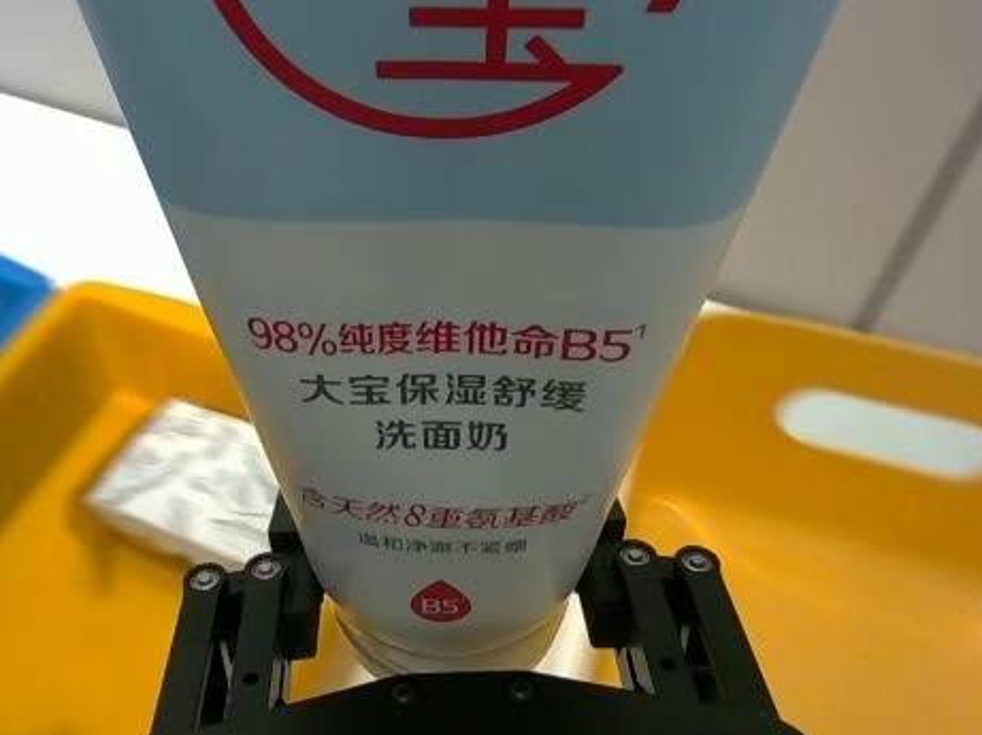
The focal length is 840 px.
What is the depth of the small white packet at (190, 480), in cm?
36.6
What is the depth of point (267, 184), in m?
0.080
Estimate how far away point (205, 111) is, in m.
0.074
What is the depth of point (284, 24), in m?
0.068
